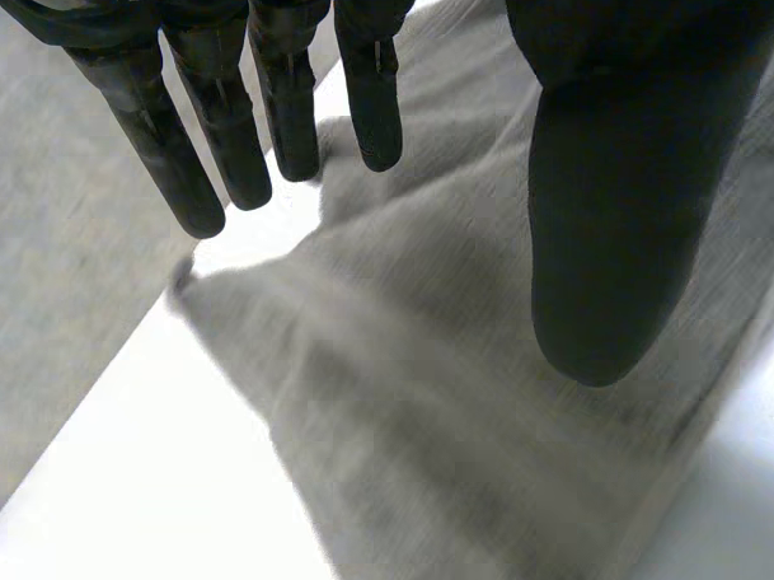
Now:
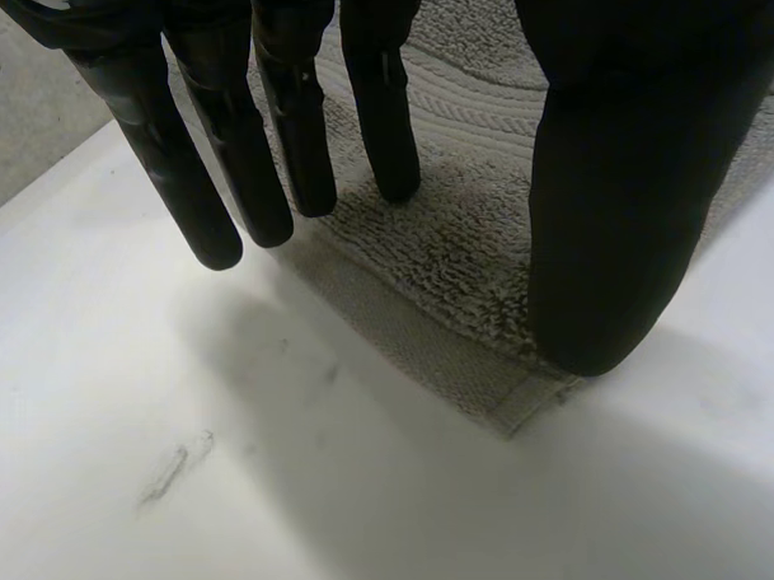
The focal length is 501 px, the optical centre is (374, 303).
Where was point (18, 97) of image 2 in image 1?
[100, 280]
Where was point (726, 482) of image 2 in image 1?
out of view
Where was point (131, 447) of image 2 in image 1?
out of view
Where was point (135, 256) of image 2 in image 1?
[214, 414]
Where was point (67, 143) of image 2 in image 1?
[144, 304]
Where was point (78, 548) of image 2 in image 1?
out of view
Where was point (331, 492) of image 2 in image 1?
out of view
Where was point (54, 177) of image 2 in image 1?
[138, 339]
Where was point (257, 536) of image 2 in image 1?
out of view
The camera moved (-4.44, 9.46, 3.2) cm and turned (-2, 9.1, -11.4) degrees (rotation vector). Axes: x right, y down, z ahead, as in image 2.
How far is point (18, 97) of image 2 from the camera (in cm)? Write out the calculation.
In image 1: (100, 280)
Lens distortion: small
With the camera's turn undone = (100, 280) rotated by (2, -9.1, 11.4) degrees = (-2, 191)
Shift in y = 191 - 97 = 94 px
Pixels from centre = 191 - 303 = -112 px
Depth = (focal length * move down - pixels from centre * move ahead) / shift = (501 * 9.46 - (-112) * 3.2) / 94 = (4739.46 - (-358.4)) / 94 = 5097.86 / 94 = 54.2 cm
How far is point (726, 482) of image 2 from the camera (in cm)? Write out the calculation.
In image 1: out of view, so can't triangulate
Depth by eye ~ 23.9 cm
